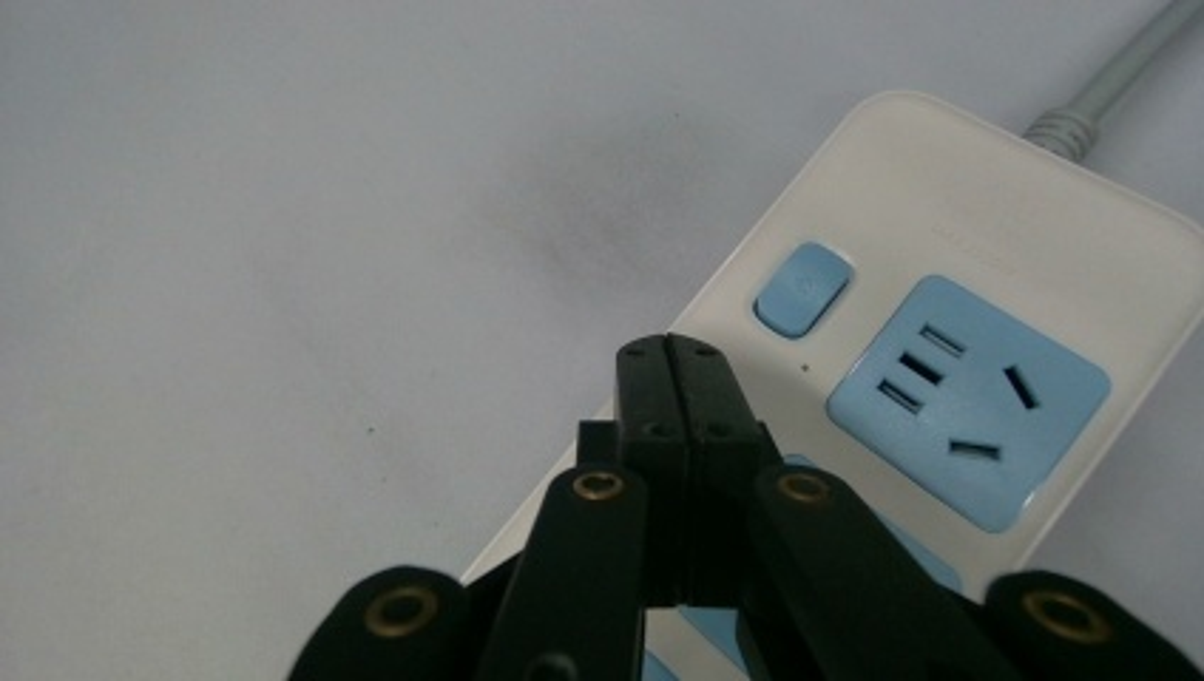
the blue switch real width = 1.2 centimeters.
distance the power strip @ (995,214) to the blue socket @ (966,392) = 3.5 centimeters.
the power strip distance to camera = 11.3 centimeters.
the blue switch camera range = 11.6 centimeters.
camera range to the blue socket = 10.5 centimeters.
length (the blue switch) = 1.9 centimeters.
